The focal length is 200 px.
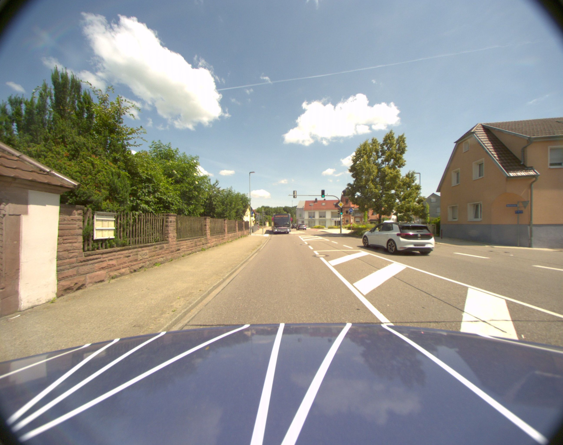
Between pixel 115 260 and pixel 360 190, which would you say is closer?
pixel 115 260

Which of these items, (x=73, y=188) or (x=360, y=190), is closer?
(x=73, y=188)

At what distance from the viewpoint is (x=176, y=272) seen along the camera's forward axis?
260 inches

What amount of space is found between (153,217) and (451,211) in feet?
79.1

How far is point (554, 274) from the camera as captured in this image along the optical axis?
6367 millimetres

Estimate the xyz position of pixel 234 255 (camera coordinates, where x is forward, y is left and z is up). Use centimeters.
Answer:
(1021, 247, -157)

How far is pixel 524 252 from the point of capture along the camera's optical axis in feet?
39.1

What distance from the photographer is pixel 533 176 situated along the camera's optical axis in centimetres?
1257

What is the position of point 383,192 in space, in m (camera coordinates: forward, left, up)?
(20.19, -10.30, 3.32)

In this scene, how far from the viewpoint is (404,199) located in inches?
771

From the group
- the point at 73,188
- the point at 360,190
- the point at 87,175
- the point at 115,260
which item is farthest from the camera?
the point at 360,190

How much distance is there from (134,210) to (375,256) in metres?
9.88

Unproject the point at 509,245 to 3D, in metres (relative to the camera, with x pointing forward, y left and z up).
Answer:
(13.58, -15.57, -1.42)

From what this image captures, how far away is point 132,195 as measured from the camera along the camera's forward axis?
619 cm

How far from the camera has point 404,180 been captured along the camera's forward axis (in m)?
18.3

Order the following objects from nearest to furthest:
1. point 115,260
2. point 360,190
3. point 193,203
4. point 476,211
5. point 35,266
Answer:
point 35,266 → point 115,260 → point 193,203 → point 476,211 → point 360,190

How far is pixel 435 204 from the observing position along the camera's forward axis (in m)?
54.1

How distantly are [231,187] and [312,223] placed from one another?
163ft

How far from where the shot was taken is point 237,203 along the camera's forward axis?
18.9m

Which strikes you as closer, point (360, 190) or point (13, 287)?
point (13, 287)

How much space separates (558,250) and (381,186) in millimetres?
12521

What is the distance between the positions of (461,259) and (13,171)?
14.4 m

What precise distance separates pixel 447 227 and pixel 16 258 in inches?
1032
